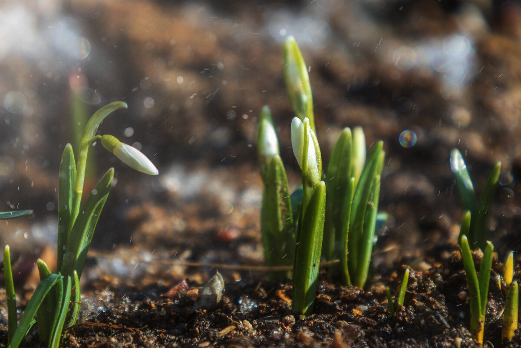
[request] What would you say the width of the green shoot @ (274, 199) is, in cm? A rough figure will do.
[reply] 1cm
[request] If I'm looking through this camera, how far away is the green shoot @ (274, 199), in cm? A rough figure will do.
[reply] 16cm
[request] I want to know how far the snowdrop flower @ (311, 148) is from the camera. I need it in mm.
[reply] 139mm
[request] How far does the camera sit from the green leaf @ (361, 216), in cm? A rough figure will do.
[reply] 16cm
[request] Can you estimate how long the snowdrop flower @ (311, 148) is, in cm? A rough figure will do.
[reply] 2cm
